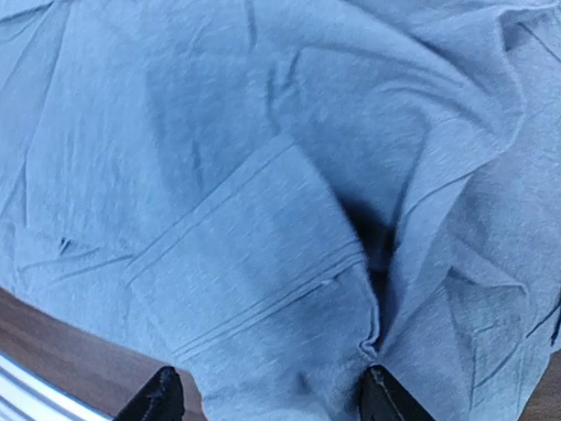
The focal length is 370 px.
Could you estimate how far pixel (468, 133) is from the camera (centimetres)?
11.4 centimetres
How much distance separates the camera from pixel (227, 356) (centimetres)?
12.8 centimetres
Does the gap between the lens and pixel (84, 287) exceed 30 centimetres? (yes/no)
no
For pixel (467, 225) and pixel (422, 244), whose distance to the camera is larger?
pixel (467, 225)
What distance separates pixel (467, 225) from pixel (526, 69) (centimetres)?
7.4 centimetres
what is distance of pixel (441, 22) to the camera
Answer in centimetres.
13.1 centimetres
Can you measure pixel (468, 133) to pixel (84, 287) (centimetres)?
19.6 centimetres
